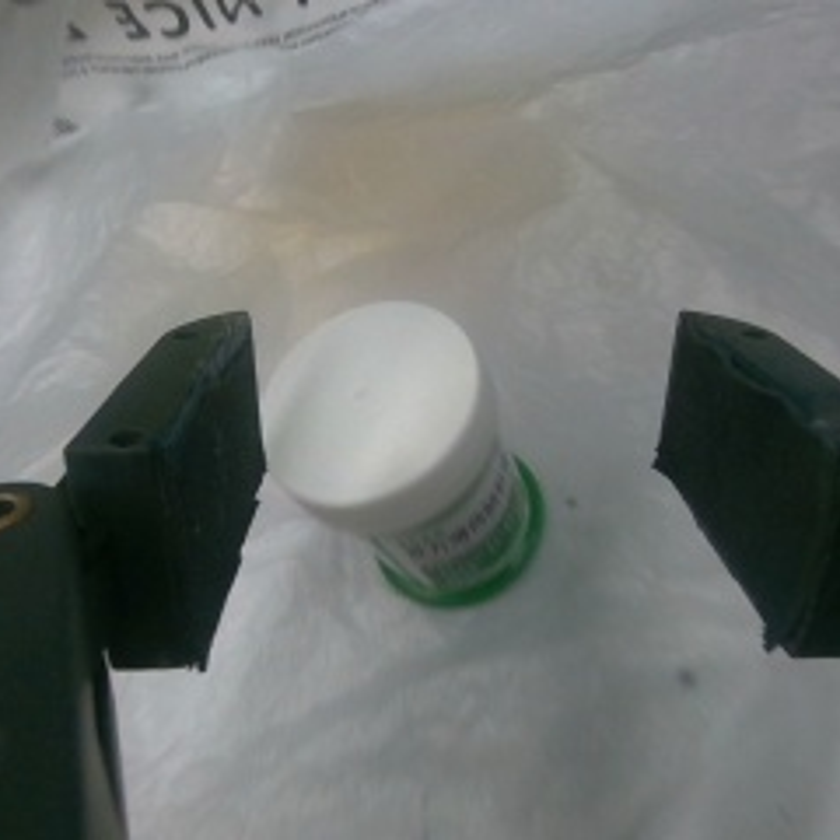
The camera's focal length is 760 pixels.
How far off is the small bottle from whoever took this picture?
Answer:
roughly 11.9cm
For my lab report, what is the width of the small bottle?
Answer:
roughly 3.4cm
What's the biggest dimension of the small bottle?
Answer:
roughly 6.4cm
